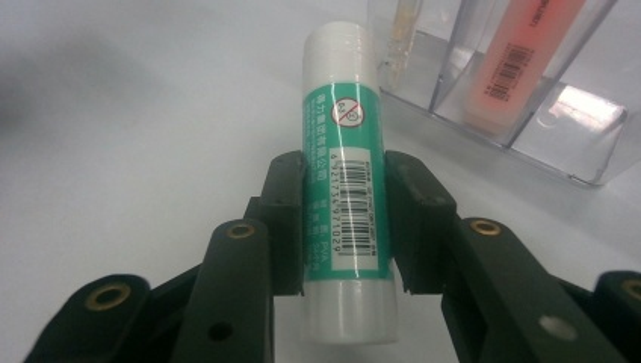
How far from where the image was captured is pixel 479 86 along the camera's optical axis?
0.144m

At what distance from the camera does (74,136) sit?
184 mm

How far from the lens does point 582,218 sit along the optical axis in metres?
0.141

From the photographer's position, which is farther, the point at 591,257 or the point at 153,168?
the point at 153,168

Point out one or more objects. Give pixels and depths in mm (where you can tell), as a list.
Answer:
- clear plastic organizer (531,99)
- green-and-white glue stick (343,152): 96 mm

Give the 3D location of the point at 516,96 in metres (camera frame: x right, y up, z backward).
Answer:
(0.082, 0.036, -0.136)

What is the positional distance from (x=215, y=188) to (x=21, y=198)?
101mm

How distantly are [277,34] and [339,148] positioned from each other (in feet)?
0.503

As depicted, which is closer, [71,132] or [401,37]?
[401,37]

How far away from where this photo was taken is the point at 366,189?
93 millimetres

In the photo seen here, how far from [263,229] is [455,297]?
0.148 ft

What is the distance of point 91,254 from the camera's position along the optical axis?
0.488 feet

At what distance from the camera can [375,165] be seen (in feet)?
0.318

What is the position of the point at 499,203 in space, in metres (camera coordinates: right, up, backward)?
(0.081, -0.010, -0.148)

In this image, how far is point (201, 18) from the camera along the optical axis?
0.230 meters

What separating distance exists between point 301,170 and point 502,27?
9.3 cm

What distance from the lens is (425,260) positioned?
0.260 feet
